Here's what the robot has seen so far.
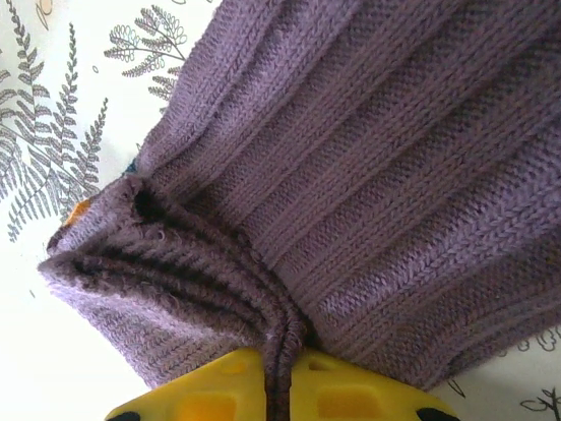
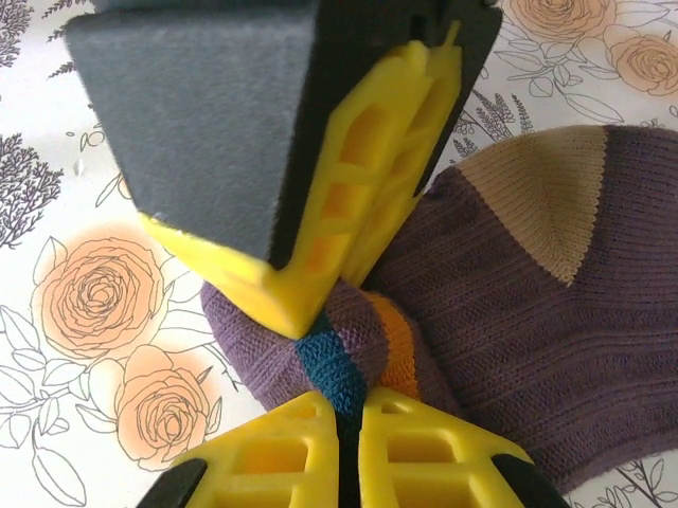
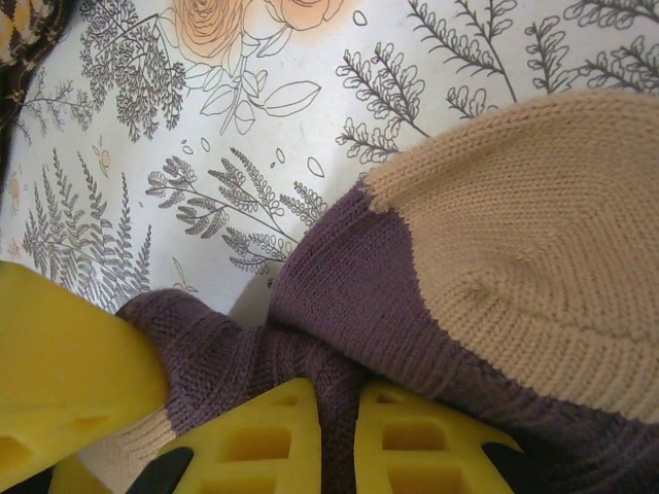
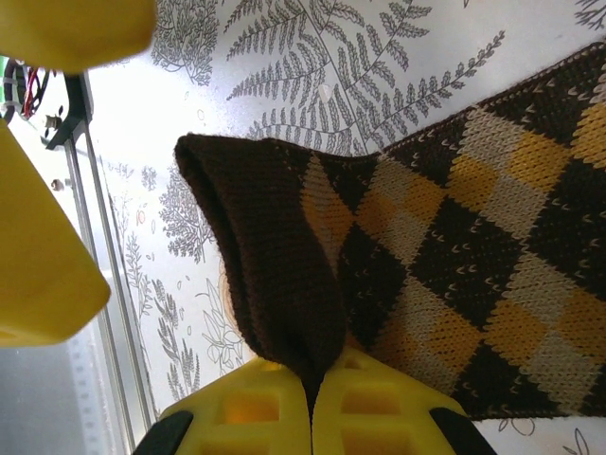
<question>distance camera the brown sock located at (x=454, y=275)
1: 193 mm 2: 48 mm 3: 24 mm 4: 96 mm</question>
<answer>4</answer>
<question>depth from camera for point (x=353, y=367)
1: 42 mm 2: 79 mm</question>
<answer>2</answer>
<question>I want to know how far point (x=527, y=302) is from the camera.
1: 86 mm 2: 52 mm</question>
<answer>1</answer>
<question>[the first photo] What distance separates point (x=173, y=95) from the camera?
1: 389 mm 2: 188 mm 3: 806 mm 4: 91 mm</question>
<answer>4</answer>
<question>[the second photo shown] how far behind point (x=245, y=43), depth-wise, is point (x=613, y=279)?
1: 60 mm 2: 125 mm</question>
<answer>1</answer>
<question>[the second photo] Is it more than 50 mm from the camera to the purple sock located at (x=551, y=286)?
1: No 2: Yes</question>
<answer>2</answer>
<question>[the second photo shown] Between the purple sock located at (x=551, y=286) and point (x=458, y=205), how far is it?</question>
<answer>31 mm</answer>
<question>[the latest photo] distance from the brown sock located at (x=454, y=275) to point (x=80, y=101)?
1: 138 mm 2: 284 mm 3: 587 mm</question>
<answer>2</answer>
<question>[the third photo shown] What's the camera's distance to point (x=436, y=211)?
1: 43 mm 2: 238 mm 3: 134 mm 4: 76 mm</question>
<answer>4</answer>
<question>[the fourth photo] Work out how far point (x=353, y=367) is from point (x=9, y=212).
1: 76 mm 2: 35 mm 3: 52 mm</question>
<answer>1</answer>
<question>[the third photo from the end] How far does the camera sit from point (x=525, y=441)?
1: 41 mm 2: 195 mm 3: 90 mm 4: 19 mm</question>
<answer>3</answer>
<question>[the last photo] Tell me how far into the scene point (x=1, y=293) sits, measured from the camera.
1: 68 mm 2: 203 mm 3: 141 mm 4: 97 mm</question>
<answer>1</answer>
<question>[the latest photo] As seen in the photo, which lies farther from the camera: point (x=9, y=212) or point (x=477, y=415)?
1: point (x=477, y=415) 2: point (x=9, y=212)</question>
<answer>1</answer>
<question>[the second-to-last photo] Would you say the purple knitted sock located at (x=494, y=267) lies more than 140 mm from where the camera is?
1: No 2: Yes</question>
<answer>1</answer>
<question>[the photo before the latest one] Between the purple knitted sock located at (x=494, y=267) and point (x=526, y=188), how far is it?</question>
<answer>14 mm</answer>
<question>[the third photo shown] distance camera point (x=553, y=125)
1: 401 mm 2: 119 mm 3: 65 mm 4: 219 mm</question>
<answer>3</answer>
